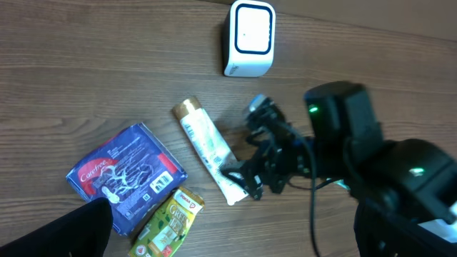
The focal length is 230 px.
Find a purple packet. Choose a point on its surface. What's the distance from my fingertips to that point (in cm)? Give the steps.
Where the fingertips would meet: at (227, 211), depth ~ 9.5 cm
Purple packet: at (129, 172), depth ~ 34.7 cm
Ahead = object depth - fingertip depth = 34.7 - 9.5 = 25.2 cm
Right of the fingertips ~ -14.9 cm
Down from the fingertips ~ 3.1 cm
Total distance = sqrt(ahead**2 + right**2 + down**2) = sqrt(25.2**2 + (-14.9)**2 + 3.1**2) = 29.4 cm
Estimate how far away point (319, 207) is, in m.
0.499
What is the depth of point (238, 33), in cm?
41.5
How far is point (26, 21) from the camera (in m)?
0.387
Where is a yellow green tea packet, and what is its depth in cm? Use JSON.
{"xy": [166, 230], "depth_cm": 36.4}
